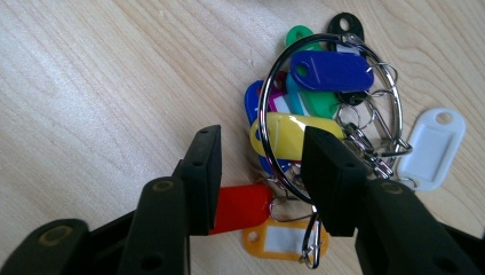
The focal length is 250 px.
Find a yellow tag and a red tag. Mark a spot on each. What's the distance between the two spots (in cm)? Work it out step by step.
Yellow tag: at (287, 125), depth ≈ 11.6 cm
Red tag: at (245, 199), depth ≈ 12.0 cm
Gap across the image ≈ 4.1 cm
Depth gap = 12.0 − 11.6 = 0.4 cm
Straight-line distance = √(gap across the image² + depth gap²) = √(4.1² + 0.4²) = 4.1 cm
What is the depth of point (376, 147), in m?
0.143
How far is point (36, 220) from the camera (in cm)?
11.7
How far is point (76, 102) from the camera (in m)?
0.114
